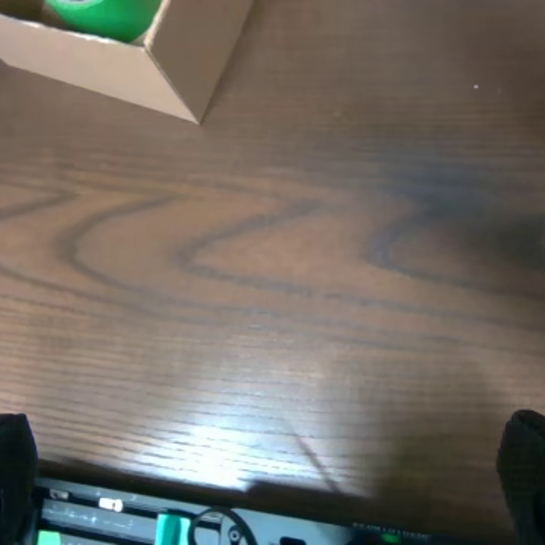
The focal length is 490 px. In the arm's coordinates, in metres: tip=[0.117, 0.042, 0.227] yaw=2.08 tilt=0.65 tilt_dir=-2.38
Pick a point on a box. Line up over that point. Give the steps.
Box: pixel (158, 73)
Spot straight below the gripper: (332, 393)
Offset right in the picture ≈ -0.101 m
Offset up in the picture ≈ 0.196 m
Picture right, in the arm's axes = (cos(yaw), sin(yaw)) = (cos(2.08), sin(2.08)) = (-0.487, 0.873)
Picture up, in the arm's axes = (-sin(yaw), cos(yaw)) = (-0.873, -0.487)
Move = offset right · picture right + offset up · picture up = -0.101 · (-0.487, 0.873) + 0.196 · (-0.873, -0.487) = (-0.122, -0.184) m
Goal = tip + move = (0.117, 0.042) + (-0.122, -0.184) = (-0.005, -0.142) m
Distance to move = √((-0.122)² + (-0.184)²) = 0.221 m
Lined up before moving (within 0.02 m)? 0.221 ≥ 0.02, so no
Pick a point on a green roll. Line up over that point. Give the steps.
Green roll: pixel (118, 23)
Spot straight below the gripper: (332, 393)
Offset right in the picture ≈ -0.142 m
Offset up in the picture ≈ 0.253 m
Picture right, in the arm's axes = (cos(yaw), sin(yaw)) = (cos(2.08), sin(2.08)) = (-0.487, 0.873)
Picture up, in the arm's axes = (-sin(yaw), cos(yaw)) = (-0.873, -0.487)
Move = offset right · picture right + offset up · picture up = -0.142 · (-0.487, 0.873) + 0.253 · (-0.873, -0.487) = (-0.152, -0.247) m
Goal = tip + move = (0.117, 0.042) + (-0.152, -0.247) = (-0.035, -0.205) m
Distance to move = √((-0.152)² + (-0.247)²) = 0.290 m
Lined up before moving (within 0.02 m)? 0.290 ≥ 0.02, so no
